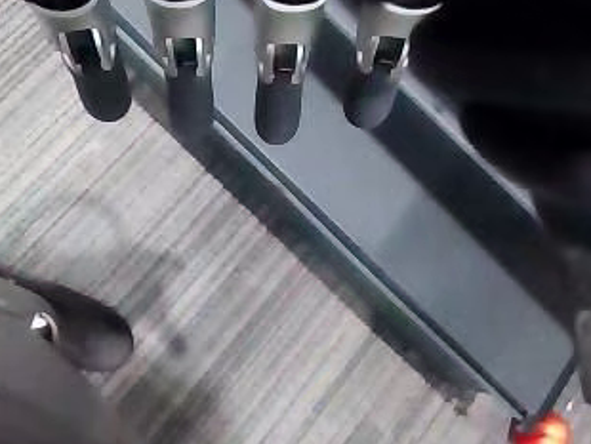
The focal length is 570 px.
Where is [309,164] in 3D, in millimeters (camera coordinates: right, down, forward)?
(12, -47, 491)

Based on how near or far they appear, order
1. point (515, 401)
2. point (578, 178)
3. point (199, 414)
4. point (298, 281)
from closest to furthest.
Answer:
point (578, 178), point (515, 401), point (199, 414), point (298, 281)

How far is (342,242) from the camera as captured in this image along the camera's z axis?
0.491 m

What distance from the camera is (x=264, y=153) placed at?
47.9 centimetres

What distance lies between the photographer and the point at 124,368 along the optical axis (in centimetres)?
54.8

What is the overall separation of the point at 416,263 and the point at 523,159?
438 mm

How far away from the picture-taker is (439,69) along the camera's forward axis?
0.078m

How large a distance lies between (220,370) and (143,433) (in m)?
0.095

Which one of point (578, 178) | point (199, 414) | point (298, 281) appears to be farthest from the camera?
point (298, 281)

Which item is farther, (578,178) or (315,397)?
(315,397)

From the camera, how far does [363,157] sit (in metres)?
0.508

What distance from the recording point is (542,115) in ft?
0.243

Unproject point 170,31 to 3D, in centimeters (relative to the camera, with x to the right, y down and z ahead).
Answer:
(-3.0, -4.5, 14.0)

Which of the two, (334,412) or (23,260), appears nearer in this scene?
(23,260)

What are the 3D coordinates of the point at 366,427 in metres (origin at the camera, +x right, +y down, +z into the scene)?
(0.076, 0.220, 0.613)

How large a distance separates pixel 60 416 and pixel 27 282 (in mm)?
352

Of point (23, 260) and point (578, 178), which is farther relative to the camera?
point (23, 260)

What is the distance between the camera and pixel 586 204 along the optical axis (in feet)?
0.250

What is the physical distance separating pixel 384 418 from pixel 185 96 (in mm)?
539

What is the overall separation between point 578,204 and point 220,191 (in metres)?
0.541

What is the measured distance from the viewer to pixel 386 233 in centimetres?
50.4

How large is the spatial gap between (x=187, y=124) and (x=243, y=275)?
439mm

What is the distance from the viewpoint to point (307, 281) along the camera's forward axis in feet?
2.038
